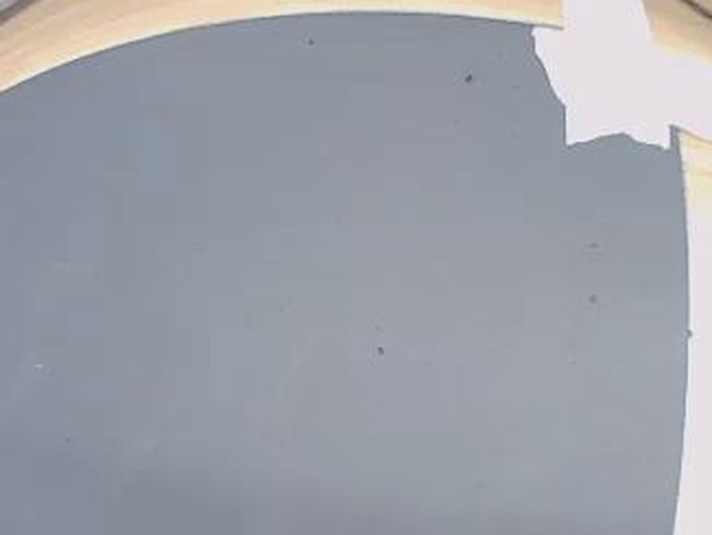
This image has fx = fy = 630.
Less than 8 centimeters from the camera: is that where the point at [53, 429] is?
no
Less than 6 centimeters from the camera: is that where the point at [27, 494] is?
no
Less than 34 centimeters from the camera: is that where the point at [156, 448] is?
yes
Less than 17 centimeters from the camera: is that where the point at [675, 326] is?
yes
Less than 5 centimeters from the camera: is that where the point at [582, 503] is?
no
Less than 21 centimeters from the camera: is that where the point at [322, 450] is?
yes
